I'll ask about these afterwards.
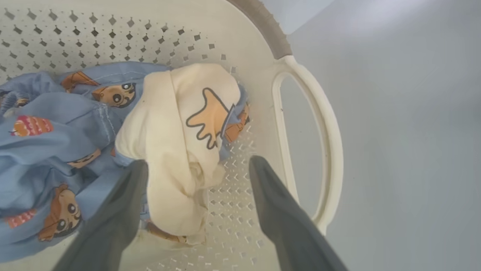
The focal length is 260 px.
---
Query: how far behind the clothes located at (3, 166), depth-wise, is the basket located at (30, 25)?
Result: 27 mm.
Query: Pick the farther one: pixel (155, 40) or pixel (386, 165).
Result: Pixel (386, 165).
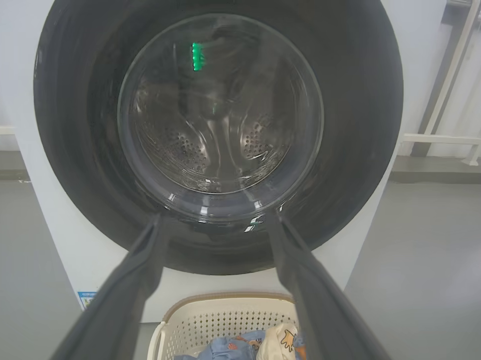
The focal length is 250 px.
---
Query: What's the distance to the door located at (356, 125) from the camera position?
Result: 352 mm.
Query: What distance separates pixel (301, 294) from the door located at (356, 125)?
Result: 334 mm.
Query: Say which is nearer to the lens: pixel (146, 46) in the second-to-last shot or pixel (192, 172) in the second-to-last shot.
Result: Pixel (192, 172) in the second-to-last shot.
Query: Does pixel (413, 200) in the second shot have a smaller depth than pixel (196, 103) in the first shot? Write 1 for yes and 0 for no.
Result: 0
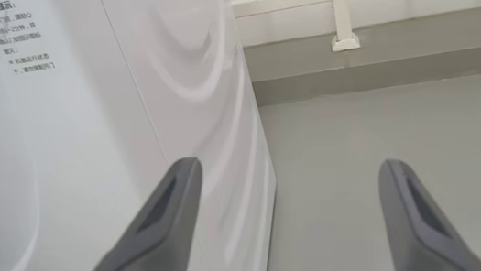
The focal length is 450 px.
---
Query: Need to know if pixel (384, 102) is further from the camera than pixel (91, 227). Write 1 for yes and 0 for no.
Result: 1
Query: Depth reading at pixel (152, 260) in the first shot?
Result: 230 mm.
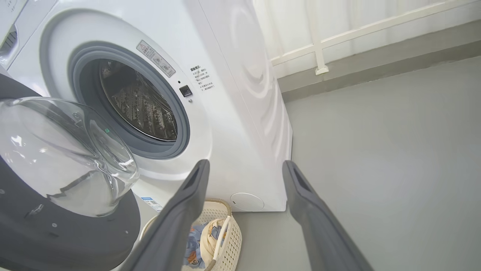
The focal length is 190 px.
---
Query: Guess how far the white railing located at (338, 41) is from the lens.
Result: 1018 mm.
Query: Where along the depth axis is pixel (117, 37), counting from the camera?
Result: 354 mm.
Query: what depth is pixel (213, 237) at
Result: 517 mm.
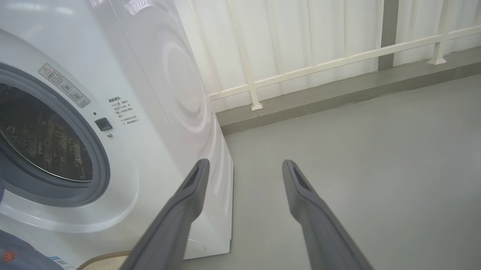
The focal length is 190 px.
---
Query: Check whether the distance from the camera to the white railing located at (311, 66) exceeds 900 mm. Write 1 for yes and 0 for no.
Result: 1
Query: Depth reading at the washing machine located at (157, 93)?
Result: 341 mm.
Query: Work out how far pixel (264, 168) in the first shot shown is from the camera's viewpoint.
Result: 96 mm.
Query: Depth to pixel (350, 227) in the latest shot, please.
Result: 522 mm.
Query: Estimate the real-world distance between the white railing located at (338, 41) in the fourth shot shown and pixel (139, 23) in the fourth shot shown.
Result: 1090 mm.
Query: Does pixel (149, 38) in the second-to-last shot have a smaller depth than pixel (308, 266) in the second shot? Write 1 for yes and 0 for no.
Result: 0
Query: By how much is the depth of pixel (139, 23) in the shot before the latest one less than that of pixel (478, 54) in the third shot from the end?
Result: 735 mm.
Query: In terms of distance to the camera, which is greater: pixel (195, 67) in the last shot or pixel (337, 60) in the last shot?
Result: Pixel (337, 60) in the last shot.
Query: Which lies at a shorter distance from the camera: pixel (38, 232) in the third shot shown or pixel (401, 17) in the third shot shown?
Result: Pixel (38, 232) in the third shot shown.
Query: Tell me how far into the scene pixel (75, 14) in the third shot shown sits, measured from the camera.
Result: 296 mm.
